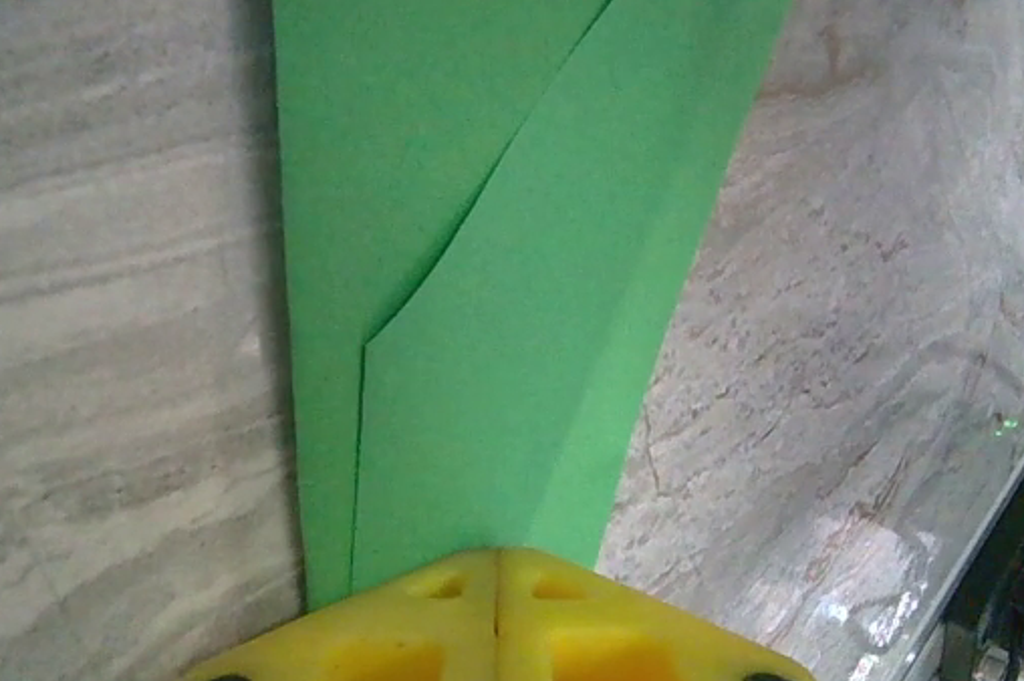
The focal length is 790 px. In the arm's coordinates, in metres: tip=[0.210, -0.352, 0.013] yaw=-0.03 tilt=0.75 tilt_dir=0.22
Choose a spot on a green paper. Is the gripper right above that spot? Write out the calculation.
Green paper: at (472, 5)
Going straight down, the gripper lands at: (480, 587)
Gap right in the image ~ -0.004 m
Gap up in the image ~ 0.065 m
Image right, in the arm's axes = (cos(yaw), sin(yaw)) = (cos(-0.03), sin(-0.03)) = (1.000, -0.030)
Image up, in the arm's axes = (-sin(yaw), cos(yaw)) = (0.030, 1.000)
Move = gap right * image right + gap up * image up = -0.004 * (1.000, -0.030) + 0.065 * (0.030, 1.000) = (-0.002, 0.065) m
Goal = tip + move = (0.210, -0.352) + (-0.002, 0.065) = (0.208, -0.287) m
Length of the move = sqrt((-0.002)**2 + 0.065**2) = 0.065 m
Lined up (within 0.02 m)? 0.065 >= 0.02, so no
